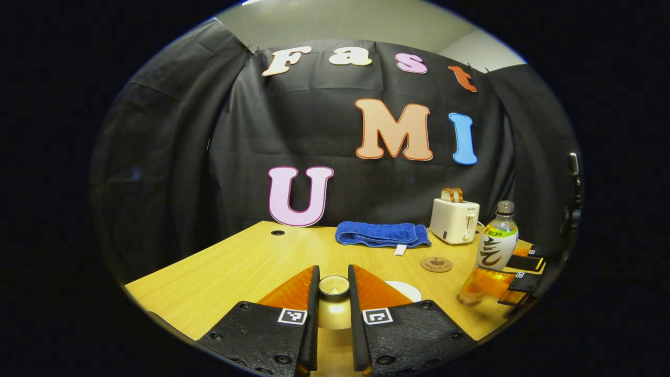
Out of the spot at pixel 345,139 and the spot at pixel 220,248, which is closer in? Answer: spot at pixel 220,248
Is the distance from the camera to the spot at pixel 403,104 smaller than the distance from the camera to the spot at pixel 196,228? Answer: No
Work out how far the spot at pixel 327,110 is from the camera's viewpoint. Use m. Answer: 0.764
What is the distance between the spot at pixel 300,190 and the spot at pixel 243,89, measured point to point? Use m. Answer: 0.863
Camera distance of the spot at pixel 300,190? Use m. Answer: 0.821
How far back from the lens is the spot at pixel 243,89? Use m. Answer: 0.779
